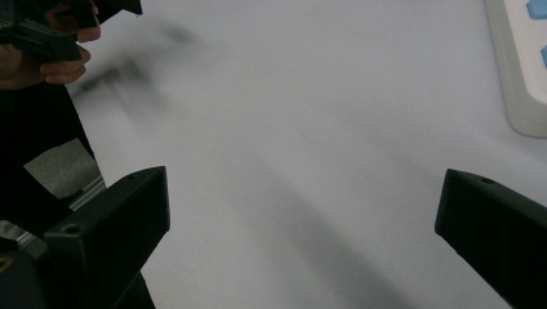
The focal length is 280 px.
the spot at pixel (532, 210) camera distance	0.066m
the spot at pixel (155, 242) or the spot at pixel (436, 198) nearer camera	the spot at pixel (155, 242)
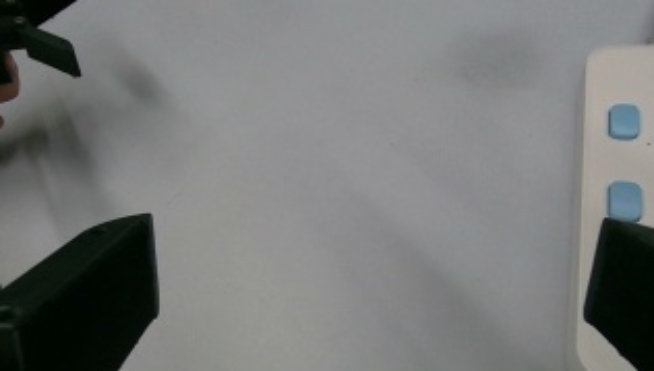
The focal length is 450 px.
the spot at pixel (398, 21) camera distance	0.325m
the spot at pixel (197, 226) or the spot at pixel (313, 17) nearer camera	the spot at pixel (197, 226)
